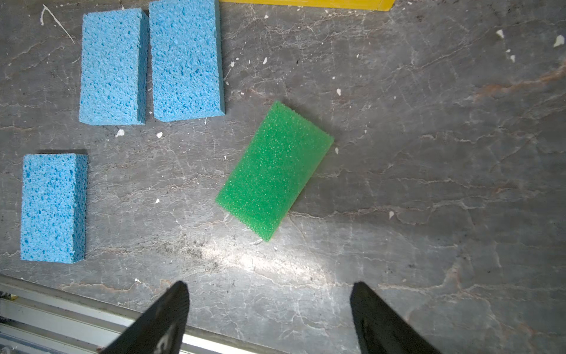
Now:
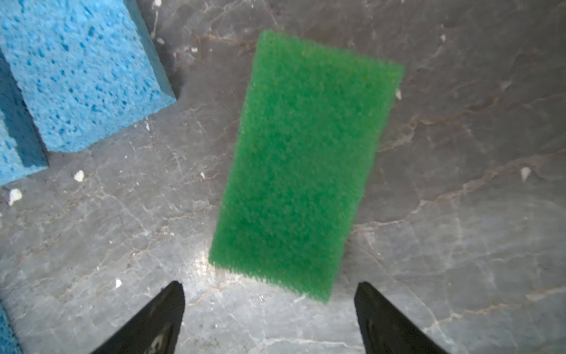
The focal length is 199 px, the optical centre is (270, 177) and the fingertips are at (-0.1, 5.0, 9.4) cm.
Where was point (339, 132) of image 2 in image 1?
[297, 158]
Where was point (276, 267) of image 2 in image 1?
[247, 214]
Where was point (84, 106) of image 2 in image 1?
[180, 103]
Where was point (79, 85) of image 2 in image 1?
[182, 92]
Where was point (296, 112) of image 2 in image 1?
[279, 141]
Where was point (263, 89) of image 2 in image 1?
[268, 125]
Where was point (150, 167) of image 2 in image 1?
[199, 143]
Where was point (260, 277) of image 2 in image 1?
[238, 217]
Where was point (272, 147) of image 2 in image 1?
[263, 154]
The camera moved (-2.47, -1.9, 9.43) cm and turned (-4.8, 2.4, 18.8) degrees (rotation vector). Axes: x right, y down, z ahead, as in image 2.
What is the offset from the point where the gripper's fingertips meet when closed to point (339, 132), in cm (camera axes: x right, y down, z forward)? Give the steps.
Same point in image 1: (297, 158)
Lens distortion: small
Without the rotation = (297, 158) rotated by (4.8, -2.4, -18.8) degrees = (279, 135)
Shift in x = 279 - 339 = -60 px
Pixels from centre = 279 - 270 = 9 px
Depth = (focal length · move right - pixels from centre · move ahead) / shift = (199 · (-2.47) - 9 · 9.43) / (-60) = (-491.53 - 84.87) / (-60) = -576.4 / (-60) = 9.6 cm
Right of the camera ≈ 3.3 cm
Down from the camera ≈ -2.0 cm
From the fingertips = (right, down, depth) - fingertips = (3.3, -2.0, 9.6) - (-0.1, 5.0, 9.4) = (3.4, -7.0, 0.2) cm
Between the fingers? no
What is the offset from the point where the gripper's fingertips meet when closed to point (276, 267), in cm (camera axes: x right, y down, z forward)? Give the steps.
Same point in image 1: (247, 214)
Lens distortion: small
Without the rotation = (247, 214) rotated by (4.8, -2.4, -18.8) degrees = (249, 204)
Shift in y = 204 - 267 = -63 px
Pixels from centre = 204 - 177 = 27 px
Depth = (focal length · move down - pixels from centre · move ahead) / shift = (199 · (-1.9) - 27 · 9.43) / (-63) = (-378.1 - 254.61) / (-63) = -632.71 / (-63) = 10.0 cm
Right of the camera ≈ 0.3 cm
Down from the camera ≈ 4.2 cm
From the fingertips = (right, down, depth) - fingertips = (0.3, 4.2, 10.0) - (-0.1, 5.0, 9.4) = (0.4, -0.8, 0.6) cm
Between the fingers? maybe
